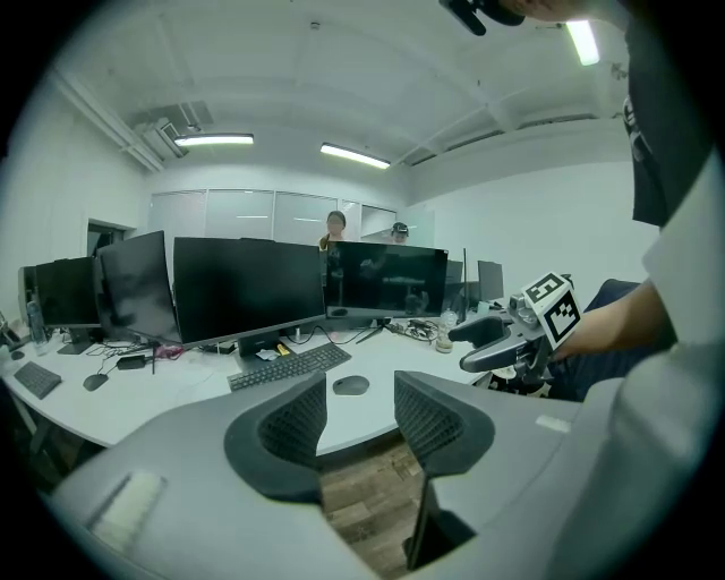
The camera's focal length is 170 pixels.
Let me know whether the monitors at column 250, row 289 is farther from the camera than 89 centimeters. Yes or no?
no
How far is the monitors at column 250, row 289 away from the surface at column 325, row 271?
around 33.6 centimeters
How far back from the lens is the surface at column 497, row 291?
around 129.5 centimeters
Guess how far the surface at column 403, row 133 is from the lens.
around 243.0 centimeters
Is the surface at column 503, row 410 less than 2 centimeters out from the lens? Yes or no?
no
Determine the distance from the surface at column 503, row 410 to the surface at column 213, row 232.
around 355.6 centimeters
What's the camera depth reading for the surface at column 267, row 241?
around 56.6 centimeters
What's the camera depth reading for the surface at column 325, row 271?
around 76.8 centimeters
